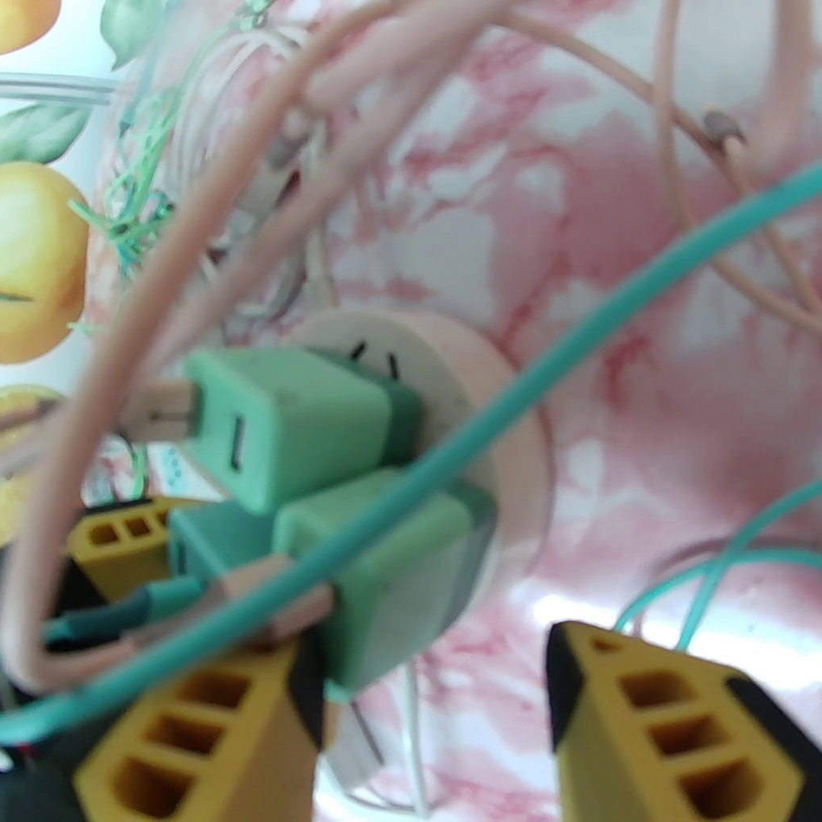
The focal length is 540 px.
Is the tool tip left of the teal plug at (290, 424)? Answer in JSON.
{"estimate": false}
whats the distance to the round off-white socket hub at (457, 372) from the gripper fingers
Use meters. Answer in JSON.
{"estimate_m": 0.065}
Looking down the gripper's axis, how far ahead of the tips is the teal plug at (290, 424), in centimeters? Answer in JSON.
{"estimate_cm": 2.6}
